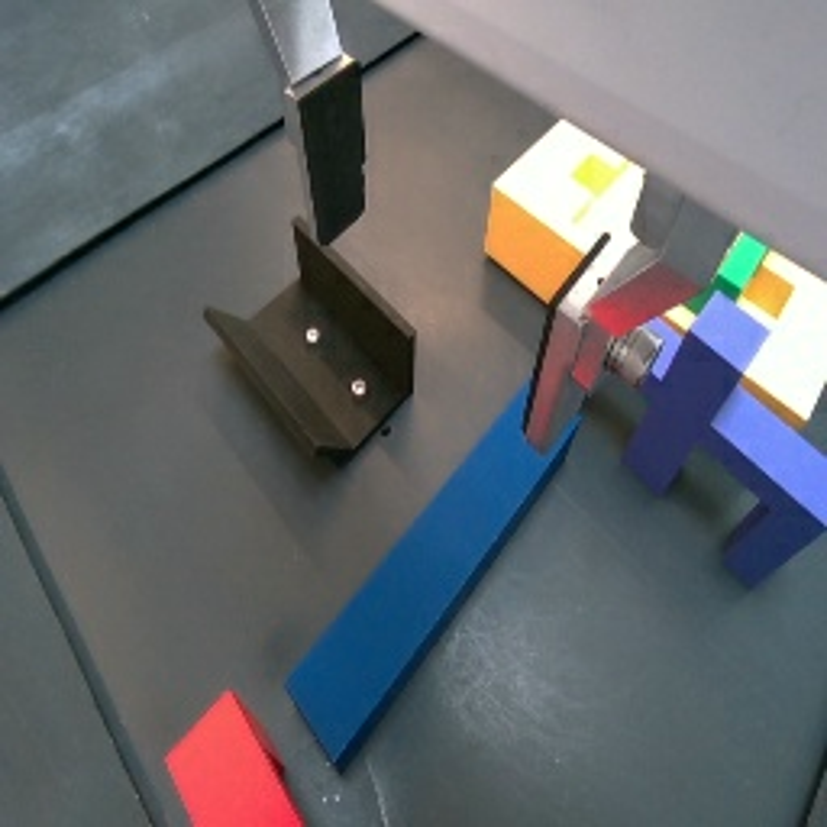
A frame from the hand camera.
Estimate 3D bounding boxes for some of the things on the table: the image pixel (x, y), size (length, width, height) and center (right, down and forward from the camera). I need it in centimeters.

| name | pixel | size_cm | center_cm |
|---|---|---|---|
| purple block | [715, 353] | [3.4, 3.0, 10.0] | [15.5, -0.3, 29.6] |
| black metal bracket | [331, 360] | [11.9, 8.6, 4.7] | [-7.1, -3.3, 34.2] |

